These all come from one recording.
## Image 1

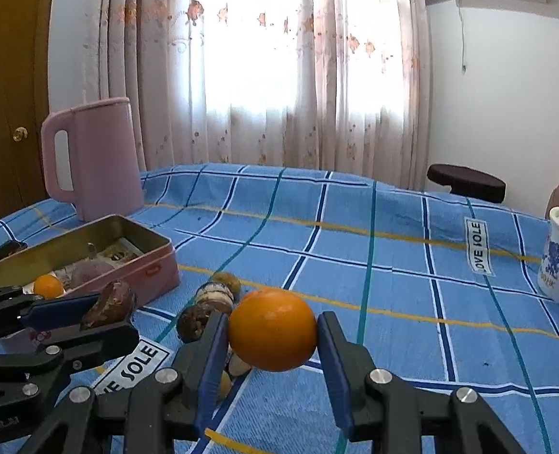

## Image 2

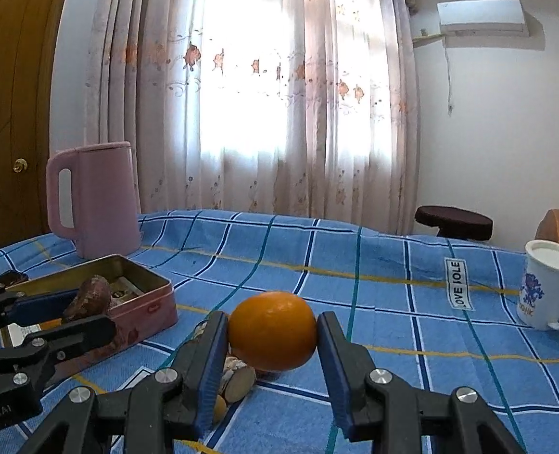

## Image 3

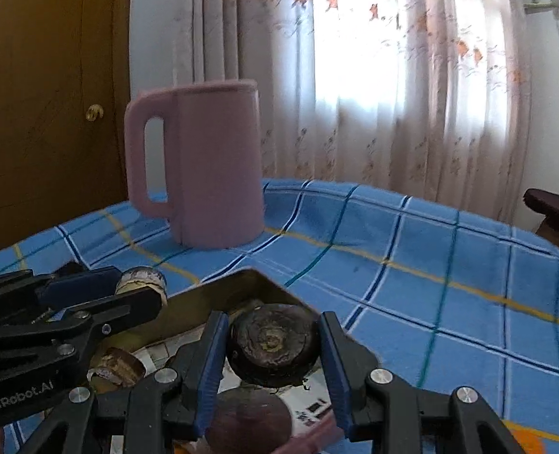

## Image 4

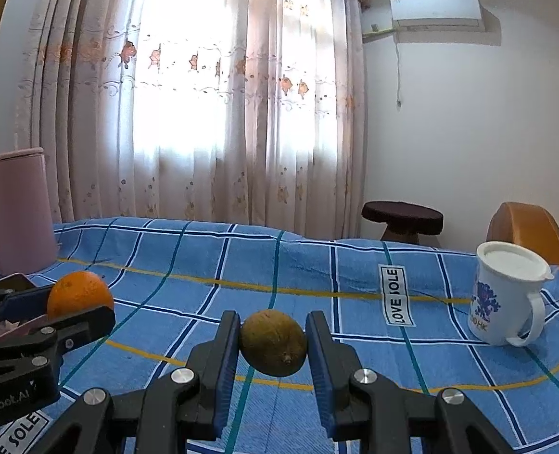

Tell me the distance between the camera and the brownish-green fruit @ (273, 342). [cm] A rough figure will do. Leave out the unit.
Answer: 10
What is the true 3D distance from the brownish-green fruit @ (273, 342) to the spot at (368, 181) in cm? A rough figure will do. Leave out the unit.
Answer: 257
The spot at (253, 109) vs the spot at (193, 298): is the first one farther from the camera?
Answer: Yep
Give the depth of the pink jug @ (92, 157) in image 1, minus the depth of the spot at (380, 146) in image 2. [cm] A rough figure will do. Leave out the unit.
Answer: -161
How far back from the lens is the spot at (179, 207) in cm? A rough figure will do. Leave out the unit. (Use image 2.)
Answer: 120
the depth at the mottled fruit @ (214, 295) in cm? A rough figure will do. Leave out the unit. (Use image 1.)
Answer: 23
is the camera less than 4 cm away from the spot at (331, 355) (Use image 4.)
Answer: Nope
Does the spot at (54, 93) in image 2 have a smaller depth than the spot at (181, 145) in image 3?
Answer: Nope
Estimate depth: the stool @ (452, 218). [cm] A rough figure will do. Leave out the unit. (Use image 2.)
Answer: 180
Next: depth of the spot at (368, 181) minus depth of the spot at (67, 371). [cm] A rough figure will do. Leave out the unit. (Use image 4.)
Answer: 232
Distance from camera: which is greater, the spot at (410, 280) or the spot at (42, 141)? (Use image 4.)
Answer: spot at (42, 141)
